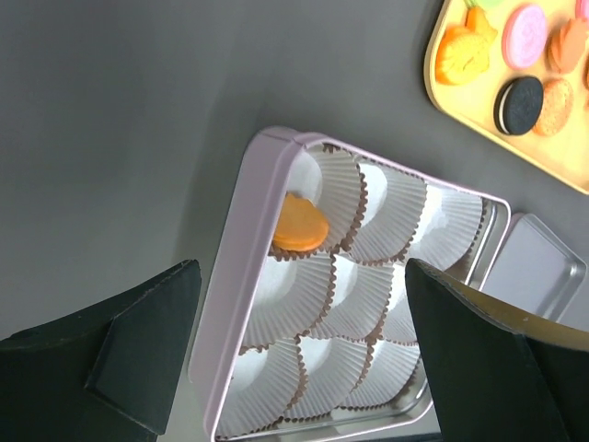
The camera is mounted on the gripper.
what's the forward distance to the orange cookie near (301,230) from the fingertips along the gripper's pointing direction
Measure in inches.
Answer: 1.5 in in the pointing direction.
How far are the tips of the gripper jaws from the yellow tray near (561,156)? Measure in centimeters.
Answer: Close to 34.5 cm.
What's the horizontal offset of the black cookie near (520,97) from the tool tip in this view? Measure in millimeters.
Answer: Probably 173 mm to the right.
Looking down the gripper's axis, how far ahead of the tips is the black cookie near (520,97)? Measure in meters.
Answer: Around 0.177 m forward.
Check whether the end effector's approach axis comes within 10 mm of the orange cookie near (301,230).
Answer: nope
